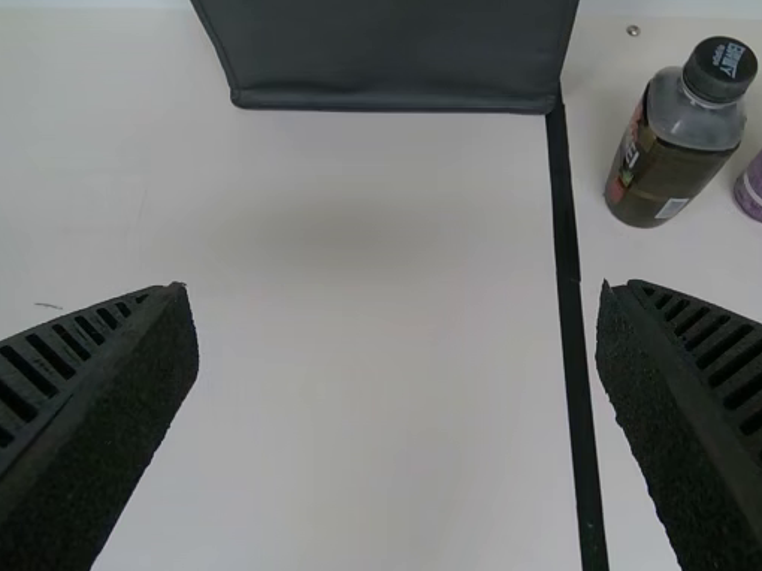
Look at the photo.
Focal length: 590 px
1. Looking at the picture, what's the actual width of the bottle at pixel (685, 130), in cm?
About 6.9 centimetres across.
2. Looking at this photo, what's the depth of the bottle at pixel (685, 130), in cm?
Approximately 38.4 centimetres.
